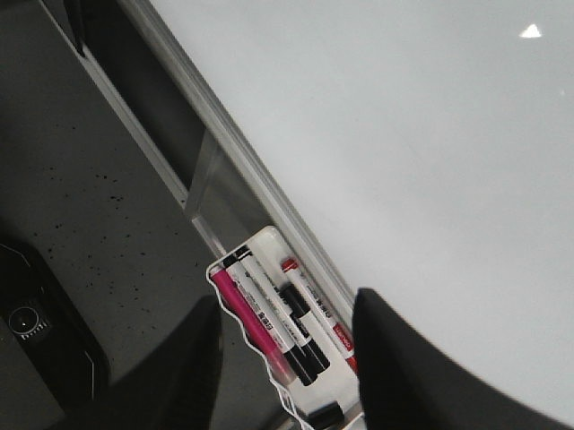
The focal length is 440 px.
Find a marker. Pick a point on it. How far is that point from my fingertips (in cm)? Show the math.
Where the fingertips would meet: at (293, 324), depth ≈ 11.7 cm
Marker: at (291, 322), depth ≈ 43.0 cm
Forward = object depth − fingertip depth = 43.0 − 11.7 = 31.3 cm
Right of the fingertips ≈ 0.0 cm
Down from the fingertips ≈ 8.2 cm
Distance = √(forward² + right² + down²) = √(31.3² + 0.0² + 8.2²) = 32.4 cm
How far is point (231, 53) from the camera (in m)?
0.287
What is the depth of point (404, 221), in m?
0.258
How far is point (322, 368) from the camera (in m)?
0.428
